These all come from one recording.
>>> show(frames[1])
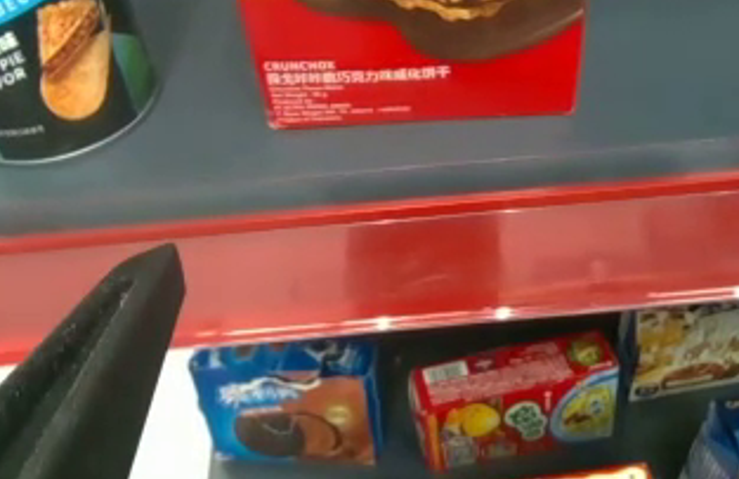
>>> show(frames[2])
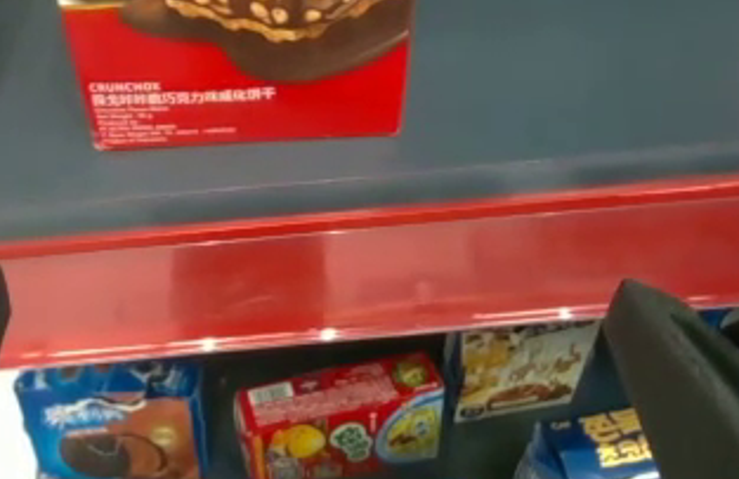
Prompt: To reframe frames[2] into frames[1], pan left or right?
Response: left

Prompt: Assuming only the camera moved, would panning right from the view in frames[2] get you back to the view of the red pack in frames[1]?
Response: no

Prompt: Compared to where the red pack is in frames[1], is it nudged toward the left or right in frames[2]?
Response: left

